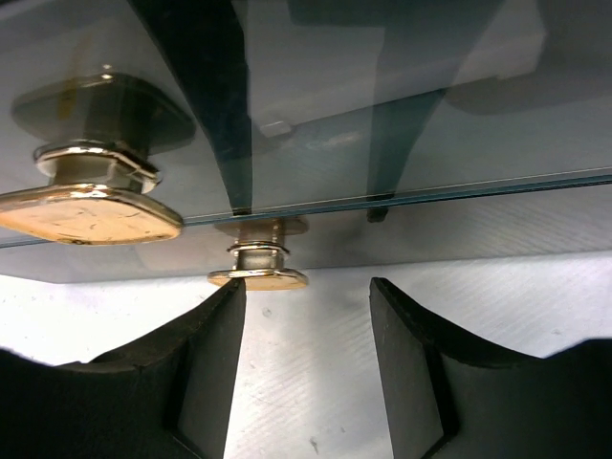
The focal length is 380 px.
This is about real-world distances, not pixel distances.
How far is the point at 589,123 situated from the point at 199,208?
0.106 m

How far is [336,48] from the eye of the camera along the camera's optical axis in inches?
2.39

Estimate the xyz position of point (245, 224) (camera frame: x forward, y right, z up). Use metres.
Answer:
(0.136, -0.024, 0.003)

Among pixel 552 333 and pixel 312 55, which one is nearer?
pixel 312 55

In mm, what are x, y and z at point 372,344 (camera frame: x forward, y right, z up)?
(174, 29, -52)

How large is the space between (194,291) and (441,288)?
0.133 m

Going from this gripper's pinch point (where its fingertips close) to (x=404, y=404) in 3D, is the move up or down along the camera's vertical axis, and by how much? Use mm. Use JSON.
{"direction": "down", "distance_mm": 21}

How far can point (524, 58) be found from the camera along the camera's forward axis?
0.204ft

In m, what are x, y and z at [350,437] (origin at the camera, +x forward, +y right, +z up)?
(0.165, 0.018, -0.091)

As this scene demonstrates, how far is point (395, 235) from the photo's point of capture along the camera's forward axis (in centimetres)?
14.4

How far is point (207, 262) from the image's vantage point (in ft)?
0.612

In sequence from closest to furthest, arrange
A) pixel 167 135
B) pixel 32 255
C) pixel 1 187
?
pixel 167 135, pixel 1 187, pixel 32 255

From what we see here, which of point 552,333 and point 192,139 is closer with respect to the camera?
point 192,139

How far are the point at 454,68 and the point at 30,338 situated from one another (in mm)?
290

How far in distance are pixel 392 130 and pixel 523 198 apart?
0.184 ft

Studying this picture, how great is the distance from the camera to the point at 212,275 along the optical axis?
16.1 cm

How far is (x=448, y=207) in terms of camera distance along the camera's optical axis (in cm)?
11.9

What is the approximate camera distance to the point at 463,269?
0.171 m

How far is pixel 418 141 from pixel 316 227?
0.194ft

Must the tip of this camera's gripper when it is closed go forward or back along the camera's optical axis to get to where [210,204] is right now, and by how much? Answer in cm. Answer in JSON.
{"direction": "back", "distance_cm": 2.9}

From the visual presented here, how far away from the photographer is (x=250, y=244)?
0.154 meters

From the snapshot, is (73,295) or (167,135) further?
(73,295)

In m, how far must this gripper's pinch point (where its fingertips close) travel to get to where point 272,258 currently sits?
0.019

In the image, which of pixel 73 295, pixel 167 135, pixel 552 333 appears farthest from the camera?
pixel 73 295

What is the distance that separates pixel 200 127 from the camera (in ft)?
0.266

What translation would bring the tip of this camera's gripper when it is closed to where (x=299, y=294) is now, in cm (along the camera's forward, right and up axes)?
(4.4, -0.4, -0.8)

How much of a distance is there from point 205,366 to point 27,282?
236 mm
